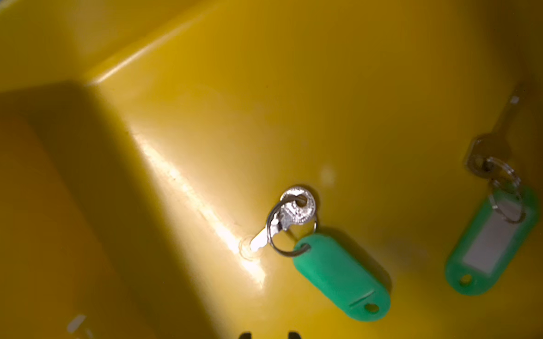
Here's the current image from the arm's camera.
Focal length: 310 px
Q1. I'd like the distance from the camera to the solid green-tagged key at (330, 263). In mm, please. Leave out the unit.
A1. 129

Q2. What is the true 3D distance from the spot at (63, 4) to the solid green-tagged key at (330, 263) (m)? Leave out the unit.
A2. 0.119

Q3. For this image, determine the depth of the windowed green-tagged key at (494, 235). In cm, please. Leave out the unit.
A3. 12.7

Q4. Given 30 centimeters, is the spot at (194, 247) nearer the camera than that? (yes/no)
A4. Yes

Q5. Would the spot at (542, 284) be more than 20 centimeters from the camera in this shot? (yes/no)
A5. No

